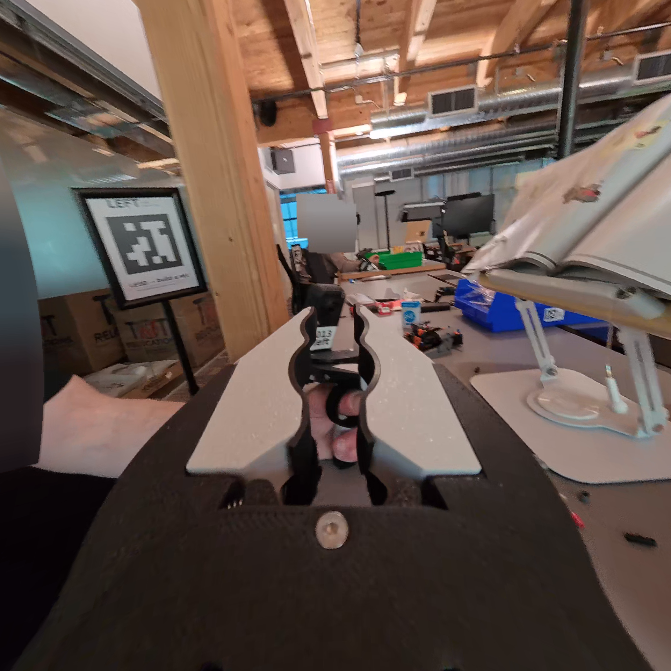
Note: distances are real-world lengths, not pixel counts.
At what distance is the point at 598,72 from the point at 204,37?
584.2cm

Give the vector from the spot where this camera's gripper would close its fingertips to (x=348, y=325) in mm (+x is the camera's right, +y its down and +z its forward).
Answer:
(41, -16, 754)

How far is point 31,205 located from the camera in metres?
1.966

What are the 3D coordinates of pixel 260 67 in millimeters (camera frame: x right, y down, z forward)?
(-1022, -3653, 3839)

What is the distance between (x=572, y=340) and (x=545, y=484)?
2.192 feet

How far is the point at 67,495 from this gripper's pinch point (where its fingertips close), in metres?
0.399

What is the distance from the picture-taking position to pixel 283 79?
13.659ft

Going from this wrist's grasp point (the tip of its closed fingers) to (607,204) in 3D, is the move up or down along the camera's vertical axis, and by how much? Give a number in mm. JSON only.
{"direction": "up", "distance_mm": 115}

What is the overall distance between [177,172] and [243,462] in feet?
16.998

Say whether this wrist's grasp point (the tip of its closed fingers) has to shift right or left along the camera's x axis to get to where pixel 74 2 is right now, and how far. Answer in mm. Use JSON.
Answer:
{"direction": "left", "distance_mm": 1663}

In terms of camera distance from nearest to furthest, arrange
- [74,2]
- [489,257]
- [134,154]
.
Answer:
[489,257] → [74,2] → [134,154]

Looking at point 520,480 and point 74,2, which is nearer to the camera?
point 520,480

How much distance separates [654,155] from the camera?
26.6 cm

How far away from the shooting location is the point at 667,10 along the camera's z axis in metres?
3.738

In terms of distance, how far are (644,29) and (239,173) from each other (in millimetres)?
5401

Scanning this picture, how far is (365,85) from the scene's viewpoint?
4519 mm

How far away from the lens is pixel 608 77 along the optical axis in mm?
3850

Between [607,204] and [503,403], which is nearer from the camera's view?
[607,204]

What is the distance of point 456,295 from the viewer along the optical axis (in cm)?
83.0

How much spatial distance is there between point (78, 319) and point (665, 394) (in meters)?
3.335

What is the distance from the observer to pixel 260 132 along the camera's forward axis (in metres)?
4.911

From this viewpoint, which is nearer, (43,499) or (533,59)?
(43,499)

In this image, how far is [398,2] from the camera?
3.068 m

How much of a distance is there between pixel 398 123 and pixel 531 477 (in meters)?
5.313

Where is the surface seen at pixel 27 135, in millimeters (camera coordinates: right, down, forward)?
(-2172, -1412, 1983)

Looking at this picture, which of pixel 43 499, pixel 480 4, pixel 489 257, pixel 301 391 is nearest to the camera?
pixel 301 391

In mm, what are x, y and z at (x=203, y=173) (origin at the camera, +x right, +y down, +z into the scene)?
(-345, -425, 739)
